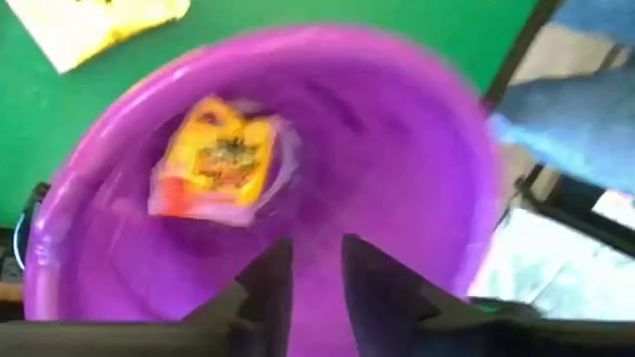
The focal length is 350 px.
> Looking at this frame, how far are the fingertips from the yellow packet located at x=76, y=22?
Options: 26 cm | 17 cm
17 cm
> How far is the purple bucket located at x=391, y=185 displaced sideways from the gripper fingers?
Options: right: 4 cm | left: 4 cm
right: 4 cm
> Along the approach axis only, how far from the fingertips to the purple bucket? A rough figure will do.
6 cm
